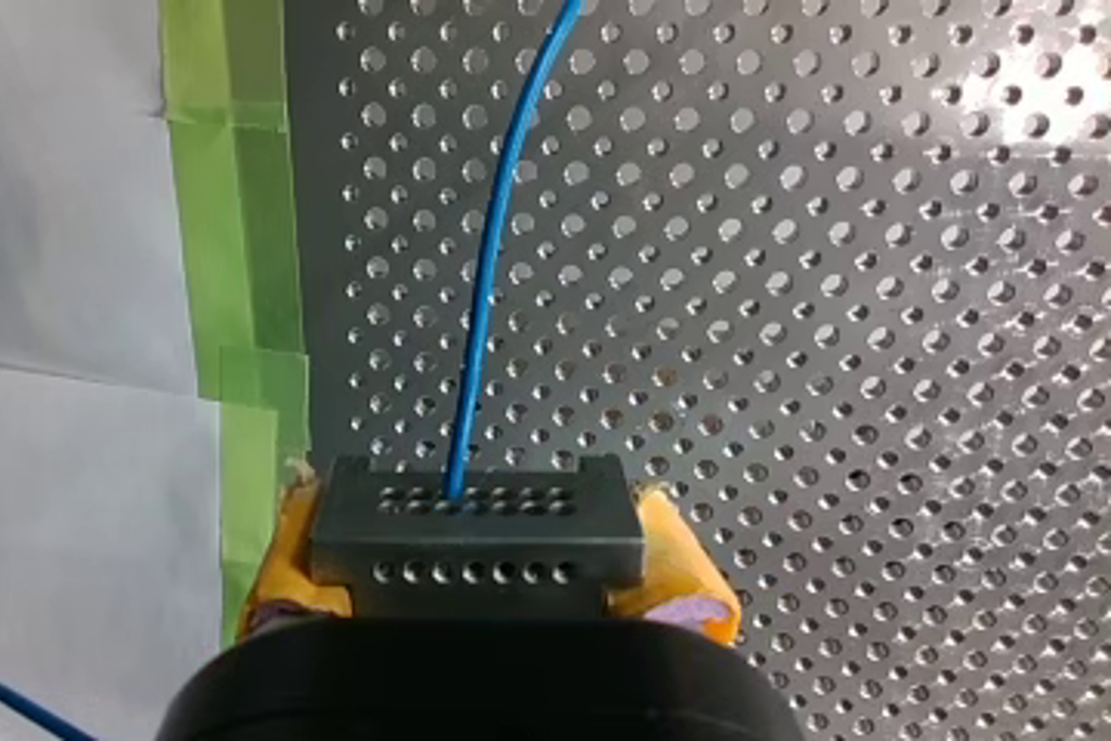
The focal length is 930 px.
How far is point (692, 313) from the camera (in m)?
0.371
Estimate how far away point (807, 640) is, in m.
0.411
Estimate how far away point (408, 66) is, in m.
0.356
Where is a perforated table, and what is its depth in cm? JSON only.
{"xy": [803, 310], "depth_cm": 36.7}
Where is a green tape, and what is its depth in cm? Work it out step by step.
Pixel: (242, 233)
Opposite edges: (192, 322), (300, 315)
Apparent span = sqrt((300 - 192)^2 + (322 - 315)^2) = 108 px
Actual span ≈ 4.9 cm
Distance = focal length * actual span / apparent span = 930 * 4.9 / 108 = 42.2 cm
